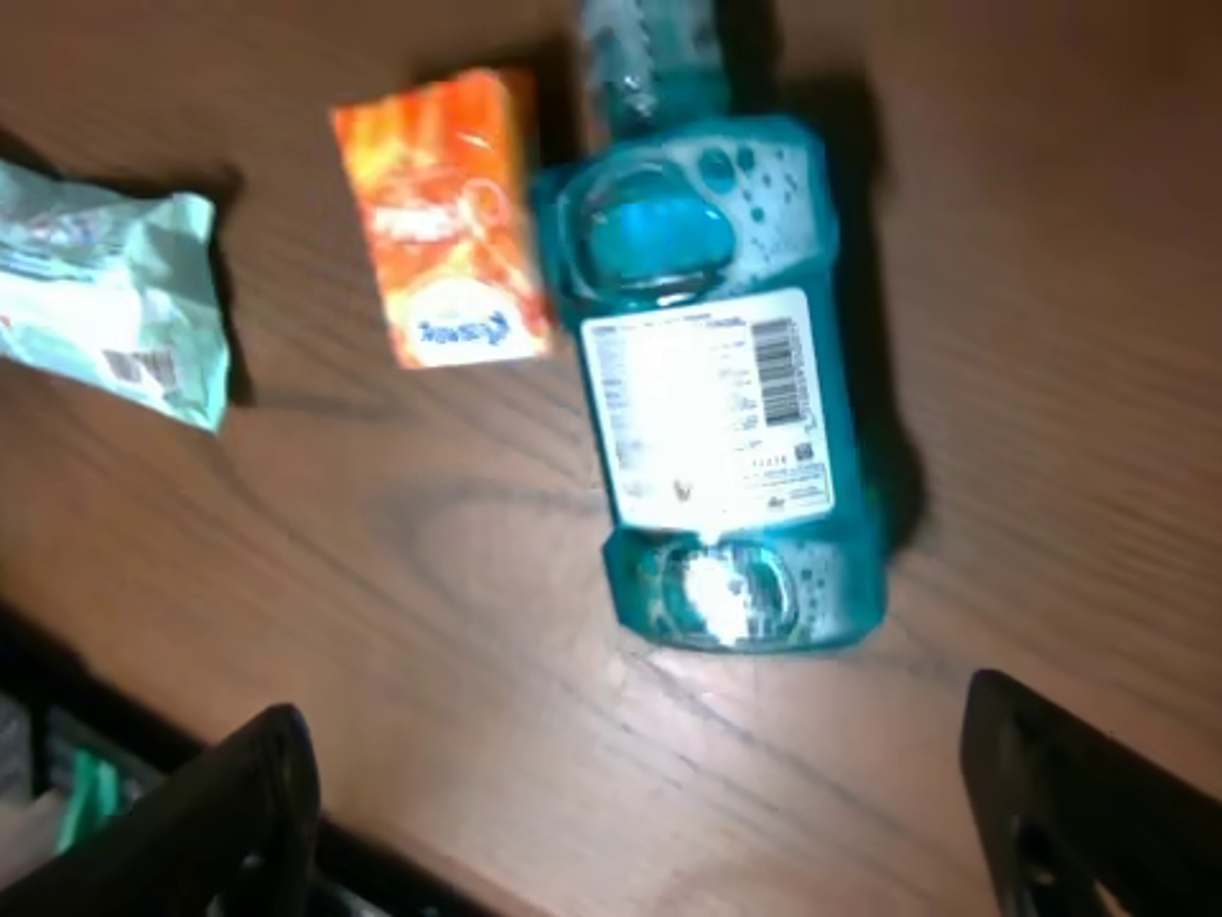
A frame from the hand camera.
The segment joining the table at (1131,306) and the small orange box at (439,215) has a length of 16.9 centimeters.
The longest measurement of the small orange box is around 7.2 centimeters.
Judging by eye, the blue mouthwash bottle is 19.5 centimeters from the camera.
